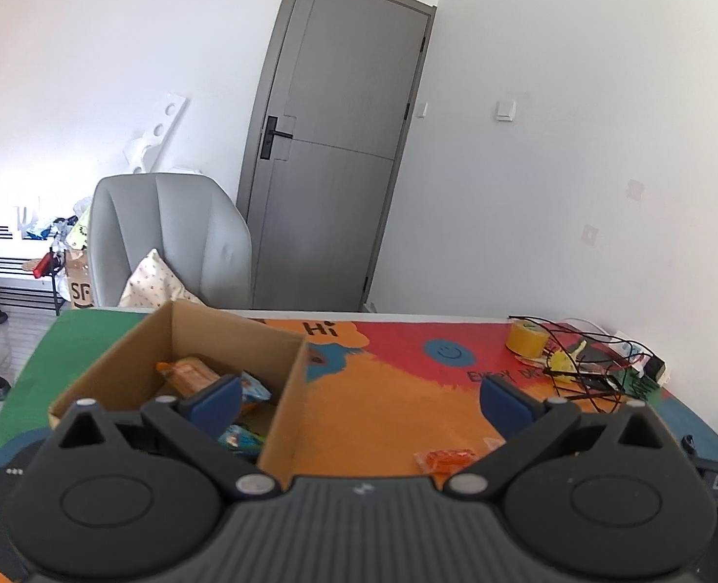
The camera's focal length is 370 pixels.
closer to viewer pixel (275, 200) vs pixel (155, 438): pixel (155, 438)
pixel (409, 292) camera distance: 6 feet
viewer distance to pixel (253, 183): 6 feet
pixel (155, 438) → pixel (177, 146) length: 6 feet
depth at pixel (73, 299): 5 feet
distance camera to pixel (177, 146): 5 feet
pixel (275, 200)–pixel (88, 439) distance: 6 feet
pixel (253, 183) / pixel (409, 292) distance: 3 feet
